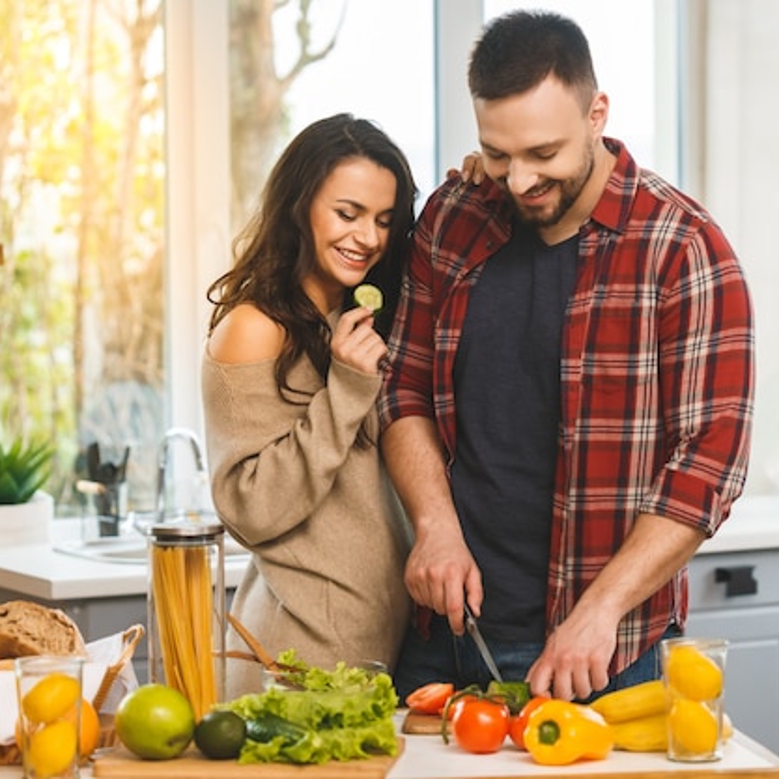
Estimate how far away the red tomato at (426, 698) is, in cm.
232.0
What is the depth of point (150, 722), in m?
2.109
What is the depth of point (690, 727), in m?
2.127
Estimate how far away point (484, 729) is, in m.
2.178
